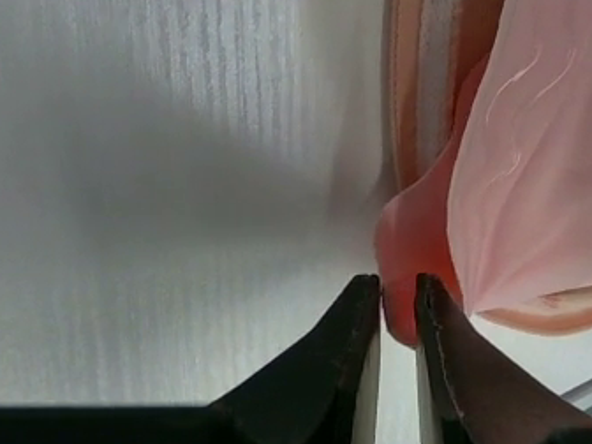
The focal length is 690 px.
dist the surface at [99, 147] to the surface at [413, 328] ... 0.077 m.
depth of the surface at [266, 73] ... 0.129 m.
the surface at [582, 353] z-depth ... 0.241 m.
